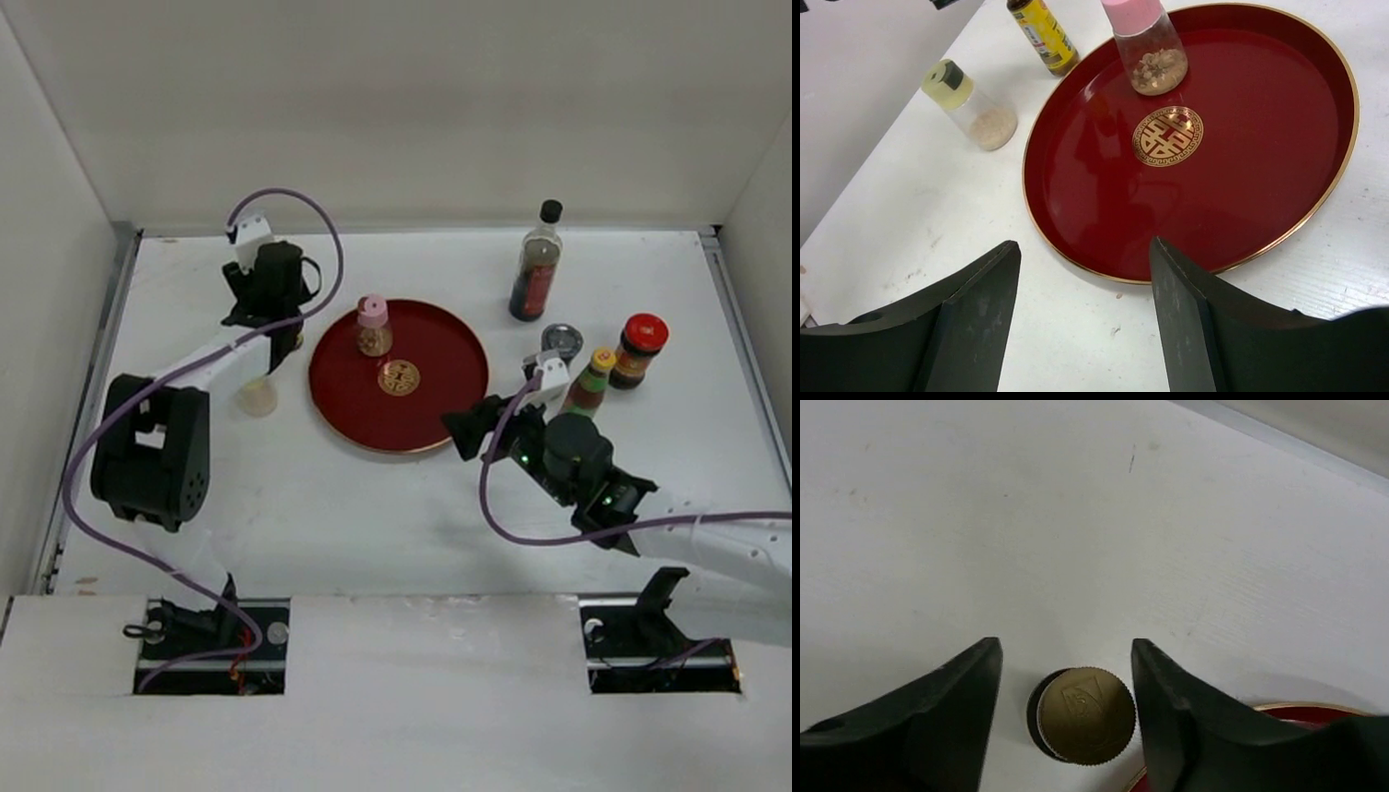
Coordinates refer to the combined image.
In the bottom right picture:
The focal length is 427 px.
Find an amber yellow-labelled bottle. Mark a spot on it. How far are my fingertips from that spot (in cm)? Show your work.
Where the fingertips would meet: at (1063, 647), depth ≈ 14.9 cm
Amber yellow-labelled bottle: at (1086, 714), depth ≈ 12.3 cm
Ahead = object depth − fingertip depth = 12.3 − 14.9 = -2.6 cm
Right of the fingertips ≈ 0.7 cm
Down from the fingertips ≈ 1.6 cm
Total distance = √(ahead² + right² + down²) = √((-2.6)² + 0.7² + 1.6²) = 3.1 cm
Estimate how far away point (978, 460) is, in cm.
30.6
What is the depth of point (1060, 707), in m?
0.123
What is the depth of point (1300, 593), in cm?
30.7
